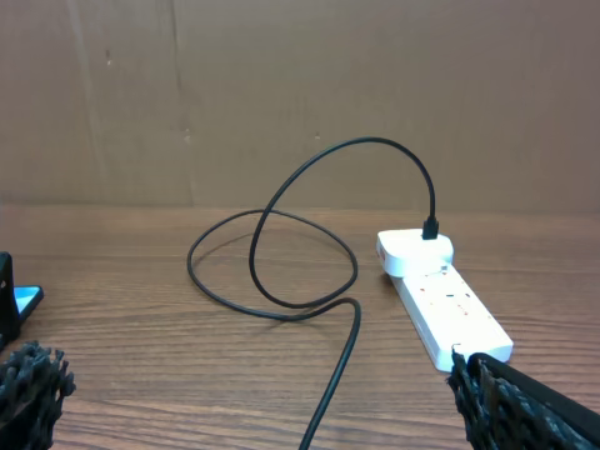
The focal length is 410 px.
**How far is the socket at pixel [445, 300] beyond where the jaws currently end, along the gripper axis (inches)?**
9.3

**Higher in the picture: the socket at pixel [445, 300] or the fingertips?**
the socket at pixel [445, 300]

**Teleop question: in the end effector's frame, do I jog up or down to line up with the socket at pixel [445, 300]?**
down

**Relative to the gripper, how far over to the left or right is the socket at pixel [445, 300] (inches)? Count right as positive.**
6.4

